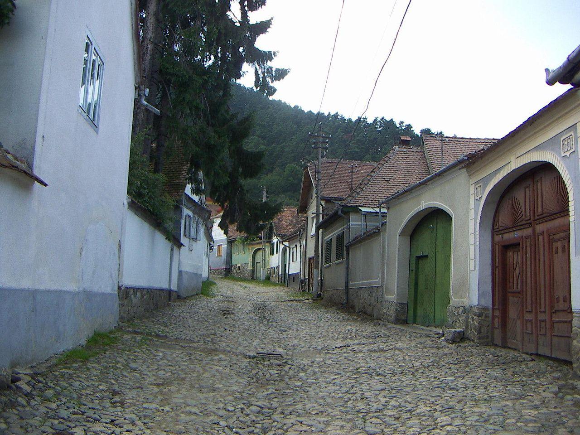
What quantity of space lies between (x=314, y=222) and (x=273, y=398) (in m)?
24.4

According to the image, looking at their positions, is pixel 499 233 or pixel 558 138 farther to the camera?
pixel 499 233

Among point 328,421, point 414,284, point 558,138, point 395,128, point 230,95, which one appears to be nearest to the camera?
point 328,421

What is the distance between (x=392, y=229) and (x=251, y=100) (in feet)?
65.5

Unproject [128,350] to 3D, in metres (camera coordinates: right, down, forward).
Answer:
(-2.40, 1.97, 7.99)

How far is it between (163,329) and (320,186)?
17.3 meters

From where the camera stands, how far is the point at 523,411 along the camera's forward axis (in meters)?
5.12

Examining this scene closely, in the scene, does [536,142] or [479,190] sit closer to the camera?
[536,142]

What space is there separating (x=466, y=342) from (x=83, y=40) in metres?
7.97

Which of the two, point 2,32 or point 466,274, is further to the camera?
point 466,274

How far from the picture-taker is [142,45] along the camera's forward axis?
603 inches

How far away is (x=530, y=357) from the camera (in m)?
7.90

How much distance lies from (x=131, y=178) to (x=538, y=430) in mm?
10580

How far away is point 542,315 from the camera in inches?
312

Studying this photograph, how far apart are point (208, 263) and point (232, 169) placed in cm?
1697

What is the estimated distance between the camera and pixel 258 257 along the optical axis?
51125mm

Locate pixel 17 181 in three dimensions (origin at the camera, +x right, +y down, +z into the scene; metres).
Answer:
(-2.72, -0.36, 5.38)

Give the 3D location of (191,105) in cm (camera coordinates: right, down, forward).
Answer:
(-286, -326, 1570)

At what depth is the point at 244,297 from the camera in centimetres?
2395

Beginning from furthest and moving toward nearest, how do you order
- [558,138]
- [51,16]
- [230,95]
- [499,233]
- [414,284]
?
[230,95]
[414,284]
[499,233]
[558,138]
[51,16]

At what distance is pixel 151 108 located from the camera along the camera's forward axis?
13258 mm

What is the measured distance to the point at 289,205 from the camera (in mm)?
52562

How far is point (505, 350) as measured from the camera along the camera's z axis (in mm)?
8688
